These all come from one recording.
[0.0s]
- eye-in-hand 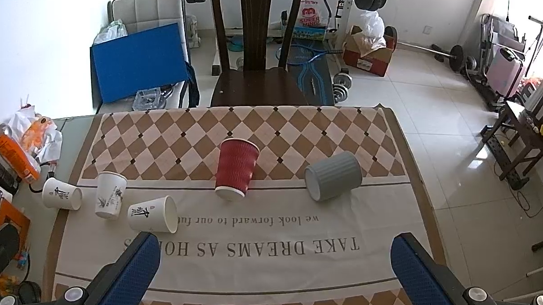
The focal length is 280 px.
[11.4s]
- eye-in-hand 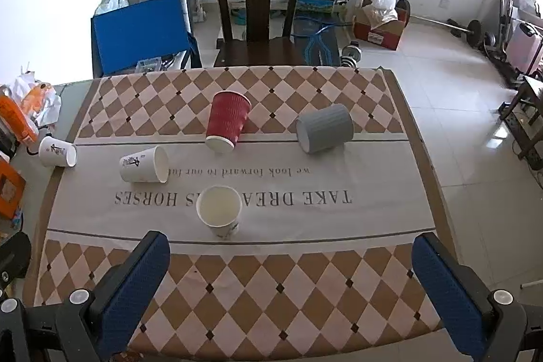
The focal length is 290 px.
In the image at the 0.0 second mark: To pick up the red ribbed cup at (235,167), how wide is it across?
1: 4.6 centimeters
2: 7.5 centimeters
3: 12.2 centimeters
2
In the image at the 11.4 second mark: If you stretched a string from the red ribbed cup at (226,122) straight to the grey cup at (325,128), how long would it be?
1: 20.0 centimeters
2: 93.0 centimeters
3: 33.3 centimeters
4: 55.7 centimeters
1
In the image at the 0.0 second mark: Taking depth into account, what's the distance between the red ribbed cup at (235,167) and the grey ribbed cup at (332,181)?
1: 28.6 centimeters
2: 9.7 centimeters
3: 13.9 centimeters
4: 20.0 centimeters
4
